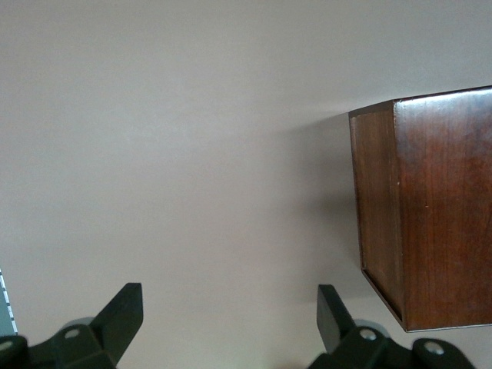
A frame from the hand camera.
How far do the arm's fingertips sit from the box near <430, 207> (inches)? Number only.
14.4

